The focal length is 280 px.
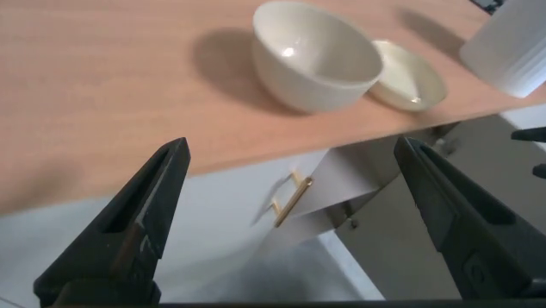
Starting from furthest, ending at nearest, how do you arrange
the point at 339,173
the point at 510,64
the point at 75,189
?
the point at 339,173 → the point at 510,64 → the point at 75,189

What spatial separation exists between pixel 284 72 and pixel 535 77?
1.647ft

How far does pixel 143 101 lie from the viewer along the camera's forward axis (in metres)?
0.236

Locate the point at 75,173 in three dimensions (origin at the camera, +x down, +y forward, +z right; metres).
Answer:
(0.013, 0.188, -0.134)

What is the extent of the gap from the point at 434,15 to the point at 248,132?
2.095 ft

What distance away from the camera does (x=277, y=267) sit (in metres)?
0.958

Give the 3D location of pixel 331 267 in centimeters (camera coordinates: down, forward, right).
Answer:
(42.6, 104.3, 21.7)

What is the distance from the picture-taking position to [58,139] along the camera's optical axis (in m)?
0.194

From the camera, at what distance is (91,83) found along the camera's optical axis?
8.87 inches

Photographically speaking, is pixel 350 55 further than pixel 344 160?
No

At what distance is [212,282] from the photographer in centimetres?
85.9

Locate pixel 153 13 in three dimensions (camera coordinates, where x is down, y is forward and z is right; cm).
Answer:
(-14.6, 29.2, -12.4)

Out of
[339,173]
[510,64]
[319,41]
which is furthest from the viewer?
[339,173]

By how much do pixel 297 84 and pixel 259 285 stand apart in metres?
0.828

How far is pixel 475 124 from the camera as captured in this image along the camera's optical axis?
546 millimetres

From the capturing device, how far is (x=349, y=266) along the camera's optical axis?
1.080 metres

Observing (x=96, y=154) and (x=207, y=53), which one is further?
(x=207, y=53)

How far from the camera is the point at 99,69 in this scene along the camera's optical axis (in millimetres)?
234

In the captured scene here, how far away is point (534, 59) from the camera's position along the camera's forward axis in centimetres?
46.6

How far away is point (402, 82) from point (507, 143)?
27.2 cm

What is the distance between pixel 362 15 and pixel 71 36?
0.440 metres

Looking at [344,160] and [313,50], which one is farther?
[344,160]
